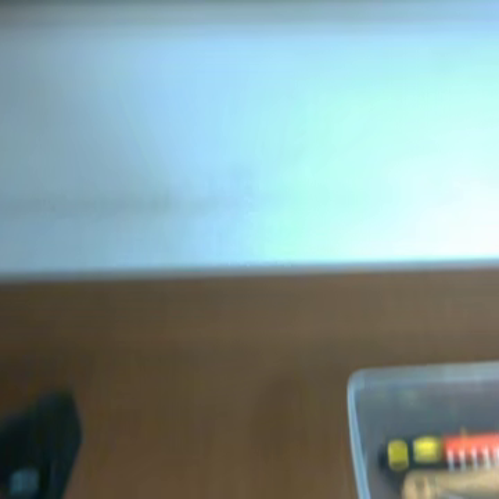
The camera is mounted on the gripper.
Measured against the claw, the container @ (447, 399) lies right.
Along where the gripper points, the separation between its tips and the container is 28.2 cm.
